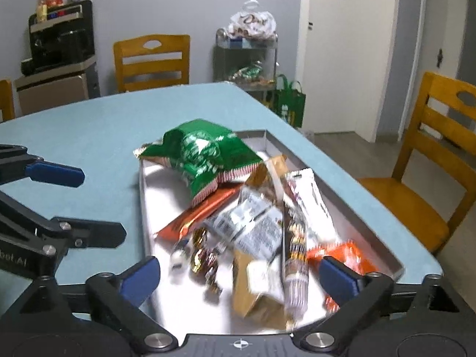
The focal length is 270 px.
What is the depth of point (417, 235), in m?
0.719
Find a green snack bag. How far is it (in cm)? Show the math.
Pixel: (209, 155)
Opposite edges: (179, 125), (216, 188)
Apparent size = sqrt((216 - 179)^2 + (188 - 125)^2) = 73 px
Real size: about 8.4 cm
Distance = focal length * real size / apparent size = 270 * 8.4 / 73 = 31.1 cm
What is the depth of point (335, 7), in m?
1.603
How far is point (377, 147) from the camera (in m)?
2.248
